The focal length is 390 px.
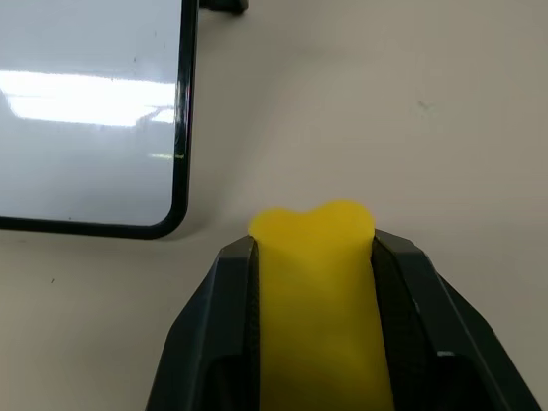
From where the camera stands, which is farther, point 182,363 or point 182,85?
point 182,85

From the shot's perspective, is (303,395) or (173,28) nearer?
(303,395)

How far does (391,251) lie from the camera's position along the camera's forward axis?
0.080 meters

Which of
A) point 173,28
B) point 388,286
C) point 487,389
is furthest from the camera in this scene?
point 173,28

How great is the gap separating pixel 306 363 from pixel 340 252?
1.02 inches

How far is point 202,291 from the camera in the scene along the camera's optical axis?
2.92 inches

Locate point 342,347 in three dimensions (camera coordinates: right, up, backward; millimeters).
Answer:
(14, -29, -80)

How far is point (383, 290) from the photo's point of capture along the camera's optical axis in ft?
0.269

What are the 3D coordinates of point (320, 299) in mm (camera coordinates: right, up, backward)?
(10, -21, -86)

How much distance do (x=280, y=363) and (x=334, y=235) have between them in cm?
3.2

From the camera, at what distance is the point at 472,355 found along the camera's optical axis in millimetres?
60

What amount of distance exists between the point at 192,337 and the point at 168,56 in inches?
4.02

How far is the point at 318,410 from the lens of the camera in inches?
3.19

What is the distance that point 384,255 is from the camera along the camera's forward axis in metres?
0.083

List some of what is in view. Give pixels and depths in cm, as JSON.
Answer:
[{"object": "yellow eraser", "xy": [316, 301], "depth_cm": 8.6}]

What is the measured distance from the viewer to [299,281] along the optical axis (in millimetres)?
89

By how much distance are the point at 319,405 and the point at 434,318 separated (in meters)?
0.034

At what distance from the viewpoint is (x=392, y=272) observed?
3.06 inches
